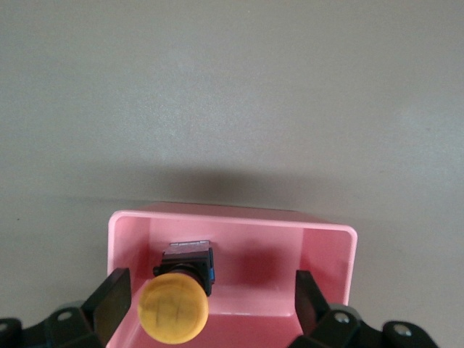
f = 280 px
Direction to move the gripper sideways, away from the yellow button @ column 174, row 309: right.
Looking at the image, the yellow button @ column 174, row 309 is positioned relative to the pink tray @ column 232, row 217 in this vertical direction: down.
